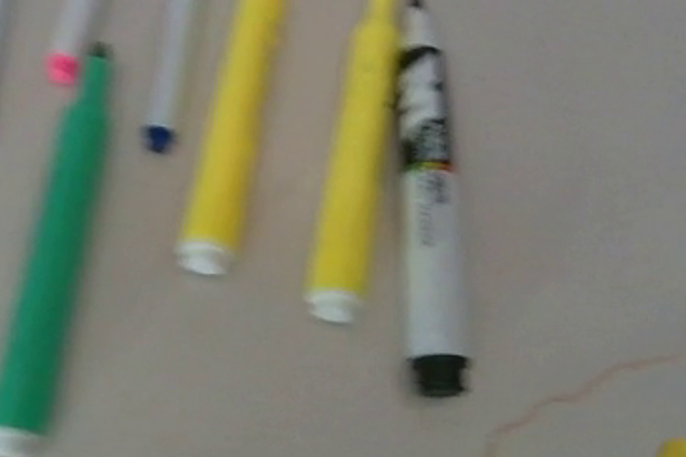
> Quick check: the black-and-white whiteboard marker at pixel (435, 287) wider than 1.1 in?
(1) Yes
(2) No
2
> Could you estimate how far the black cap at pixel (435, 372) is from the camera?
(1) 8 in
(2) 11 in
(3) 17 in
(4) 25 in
1
